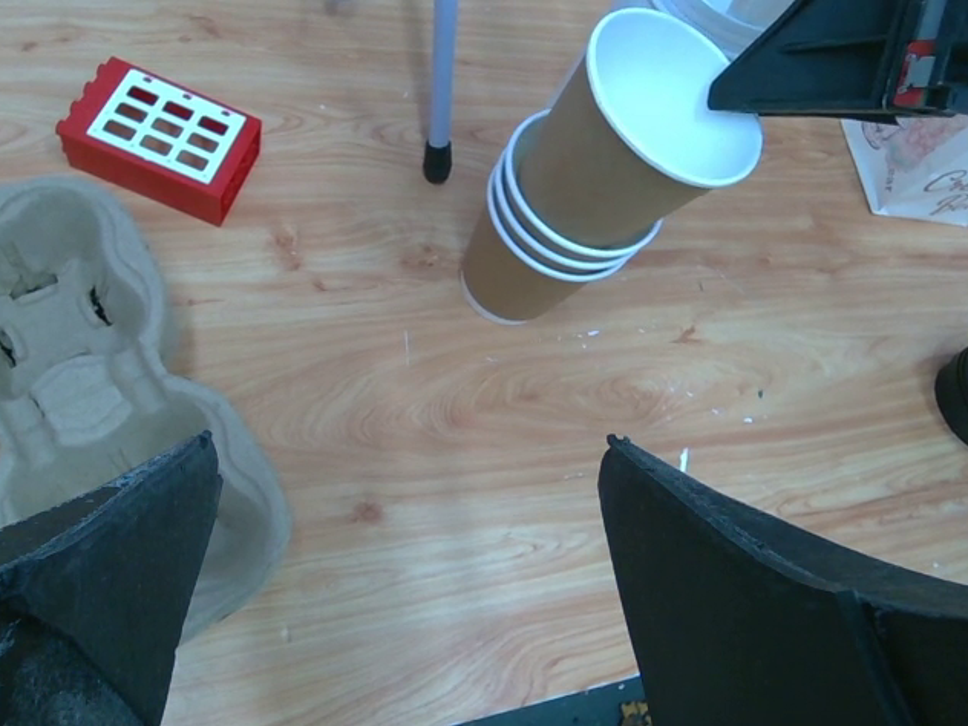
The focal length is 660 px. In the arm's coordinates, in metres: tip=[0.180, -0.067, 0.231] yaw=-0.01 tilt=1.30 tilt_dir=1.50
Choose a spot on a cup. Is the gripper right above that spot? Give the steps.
Cup: pixel (639, 149)
Where the gripper would land: (309, 565)
Offset right in the picture ≈ 0.097 m
Offset up in the picture ≈ 0.138 m
Picture right, in the arm's axes = (cos(yaw), sin(yaw)) = (cos(-0.01), sin(-0.01)) = (1.000, -0.010)
Picture up, in the arm's axes = (-sin(yaw), cos(yaw)) = (0.010, 1.000)
Move = offset right × picture right + offset up × picture up = 0.097 × (1.000, -0.010) + 0.138 × (0.010, 1.000) = (0.098, 0.137) m
Target = tip + move = (0.180, -0.067) + (0.098, 0.137) = (0.278, 0.070) m
Length of the move = √(0.098² + 0.137²) = 0.168 m
Lined up (within 0.02 m)? 0.168 ≥ 0.02, so no
